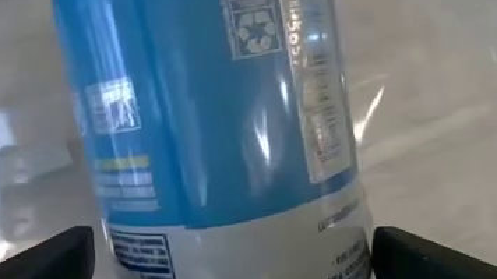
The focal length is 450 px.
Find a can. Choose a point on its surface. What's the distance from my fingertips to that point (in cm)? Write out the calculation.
Where the fingertips would meet: at (240, 249), depth ≈ 11.0 cm
Can: at (193, 3), depth ≈ 7.7 cm
Ahead = object depth - fingertip depth = 7.7 - 11.0 = -3.3 cm
Right of the fingertips ≈ -1.1 cm
Down from the fingertips ≈ -4.7 cm
Total distance = √(ahead² + right² + down²) = √((-3.3)² + (-1.1)² + (-4.7)²) = 5.8 cm
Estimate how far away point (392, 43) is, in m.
0.157
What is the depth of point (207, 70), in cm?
7.9
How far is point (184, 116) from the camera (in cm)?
8.0
